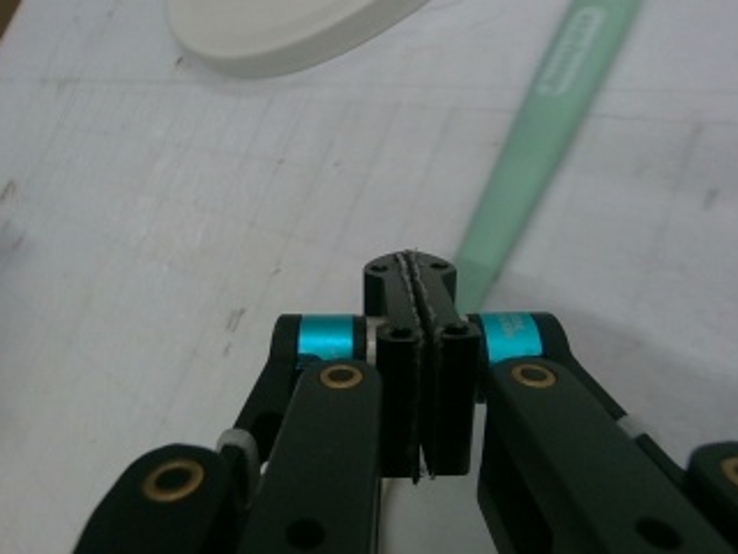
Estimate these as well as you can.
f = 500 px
the point at x=284, y=95 z-depth: 182 mm
viewer distance to the point at x=337, y=190: 153 mm
the point at x=137, y=213 vs the point at x=139, y=388 nearer: The point at x=139, y=388
lens-to-point at x=727, y=137 distance: 101 mm
